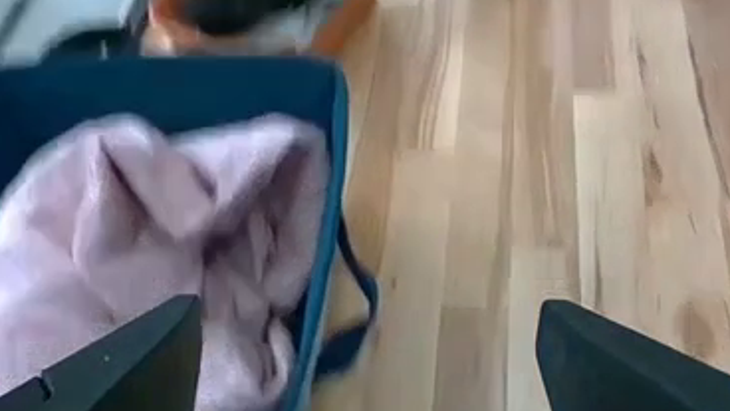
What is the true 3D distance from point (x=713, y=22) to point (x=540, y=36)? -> 135 mm
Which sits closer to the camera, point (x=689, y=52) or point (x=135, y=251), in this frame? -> point (x=135, y=251)
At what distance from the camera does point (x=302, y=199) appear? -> 405 mm
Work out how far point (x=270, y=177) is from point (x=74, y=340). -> 139 mm
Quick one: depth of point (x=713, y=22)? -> 552 mm
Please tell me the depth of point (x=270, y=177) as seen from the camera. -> 373 mm
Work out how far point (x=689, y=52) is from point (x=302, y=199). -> 347 mm
